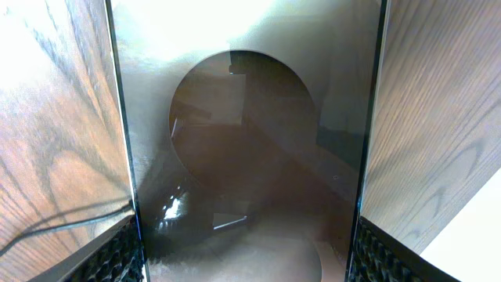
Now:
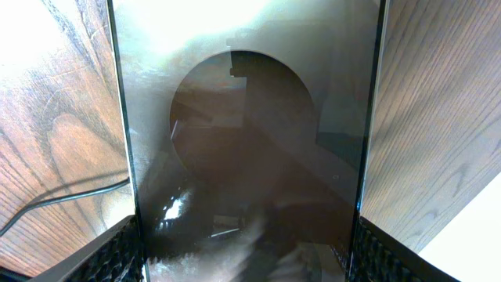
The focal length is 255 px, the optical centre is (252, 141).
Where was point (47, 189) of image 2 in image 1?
[42, 218]
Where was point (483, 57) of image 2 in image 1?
[451, 99]
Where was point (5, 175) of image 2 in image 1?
[3, 205]
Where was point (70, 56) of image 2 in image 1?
[73, 101]
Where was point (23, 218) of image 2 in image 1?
[17, 245]
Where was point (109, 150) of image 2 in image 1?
[105, 182]
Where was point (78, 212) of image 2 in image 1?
[71, 238]
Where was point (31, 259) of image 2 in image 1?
out of view
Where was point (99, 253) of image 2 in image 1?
on the gripper
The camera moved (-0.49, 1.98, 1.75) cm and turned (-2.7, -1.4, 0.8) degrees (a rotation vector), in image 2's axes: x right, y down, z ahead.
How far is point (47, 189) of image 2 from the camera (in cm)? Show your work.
Match in image 1: (42, 218)
Lens distortion: small
Without the rotation = (42, 218) rotated by (2.7, 1.4, -0.8) degrees = (56, 206)
Disparity in y = 206 - 189 = 17 px
Pixels from centre = 206 - 141 = 65 px
Depth = (focal length * move down - pixels from centre * move ahead) / disparity = (255 * 1.98 - 65 * 1.75) / 17 = (504.9 - 113.75) / 17 = 391.15 / 17 = 23.0 cm
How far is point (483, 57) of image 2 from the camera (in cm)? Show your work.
Match in image 1: (451, 99)
Lens distortion: small
Without the rotation = (451, 99) rotated by (2.7, 1.4, -0.8) degrees = (462, 83)
Disparity in y = 83 - 57 = 26 px
Pixels from centre = 83 - 141 = -58 px
Depth = (focal length * move down - pixels from centre * move ahead) / disparity = (255 * 1.98 - (-58) * 1.75) / 26 = (504.9 - (-101.5)) / 26 = 606.4 / 26 = 23.3 cm
